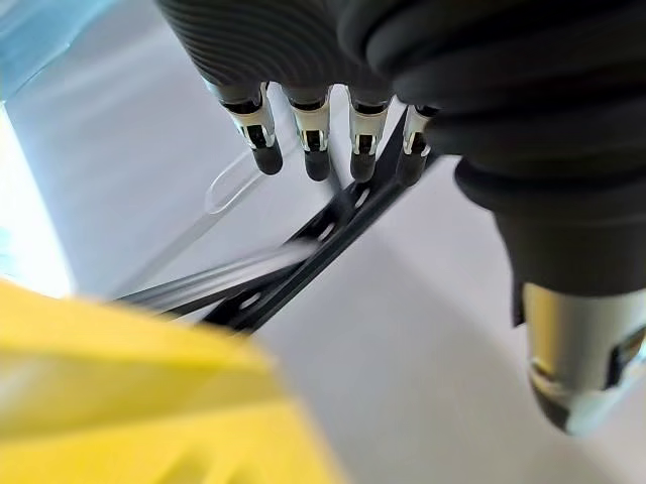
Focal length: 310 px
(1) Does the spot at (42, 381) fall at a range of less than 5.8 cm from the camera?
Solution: no
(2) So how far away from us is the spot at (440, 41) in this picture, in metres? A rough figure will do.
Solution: Approximately 0.05 m.
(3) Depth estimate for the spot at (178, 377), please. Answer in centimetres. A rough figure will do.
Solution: 16 cm, roughly.
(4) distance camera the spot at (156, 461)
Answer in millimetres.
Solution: I'd say 132 mm.
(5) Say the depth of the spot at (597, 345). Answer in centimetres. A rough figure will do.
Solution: The camera is 11 cm from the spot at (597, 345).
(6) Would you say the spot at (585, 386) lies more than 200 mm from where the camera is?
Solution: no
